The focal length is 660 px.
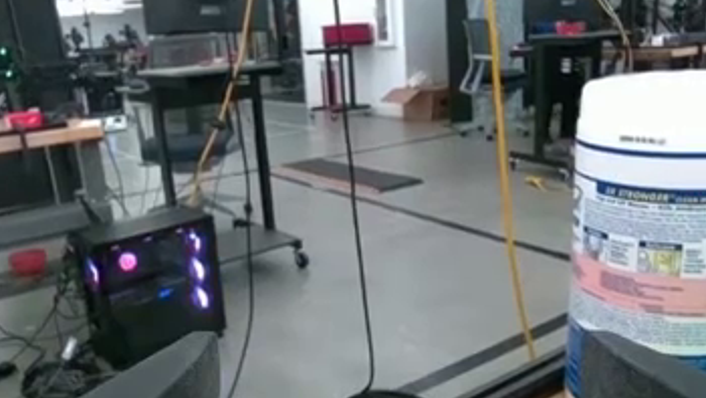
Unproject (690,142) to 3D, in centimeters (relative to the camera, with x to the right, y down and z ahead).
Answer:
(16.0, -2.6, 31.4)

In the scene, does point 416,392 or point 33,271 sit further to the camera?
point 33,271

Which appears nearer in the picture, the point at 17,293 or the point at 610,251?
the point at 610,251

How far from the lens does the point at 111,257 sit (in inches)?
75.95

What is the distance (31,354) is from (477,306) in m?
1.495

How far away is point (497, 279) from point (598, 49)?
6.097 ft

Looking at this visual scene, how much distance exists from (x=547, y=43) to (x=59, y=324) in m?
2.783

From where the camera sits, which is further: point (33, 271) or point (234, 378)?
point (33, 271)

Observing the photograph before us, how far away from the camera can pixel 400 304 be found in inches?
88.74

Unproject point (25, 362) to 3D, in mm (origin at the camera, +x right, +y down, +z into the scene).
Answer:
(-1065, 530, 2054)

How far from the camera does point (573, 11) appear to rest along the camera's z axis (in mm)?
3865

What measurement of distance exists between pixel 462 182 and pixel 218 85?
1.774 meters

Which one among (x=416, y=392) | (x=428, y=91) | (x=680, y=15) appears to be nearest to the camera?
(x=416, y=392)

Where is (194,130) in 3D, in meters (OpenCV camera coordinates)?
(-0.660, -0.281, 2.718)

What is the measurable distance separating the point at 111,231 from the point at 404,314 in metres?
0.981

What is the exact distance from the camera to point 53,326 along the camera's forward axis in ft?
7.439

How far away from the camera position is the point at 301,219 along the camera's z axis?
10.858 feet

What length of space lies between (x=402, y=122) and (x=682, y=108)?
5082 mm

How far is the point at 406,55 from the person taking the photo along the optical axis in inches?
205.51

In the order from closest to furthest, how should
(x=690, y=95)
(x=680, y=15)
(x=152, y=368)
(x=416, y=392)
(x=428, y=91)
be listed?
(x=152, y=368)
(x=690, y=95)
(x=416, y=392)
(x=680, y=15)
(x=428, y=91)

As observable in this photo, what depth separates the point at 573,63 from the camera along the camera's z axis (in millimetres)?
3787

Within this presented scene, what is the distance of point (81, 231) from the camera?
2023mm

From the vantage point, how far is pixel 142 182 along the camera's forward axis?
10.776 feet
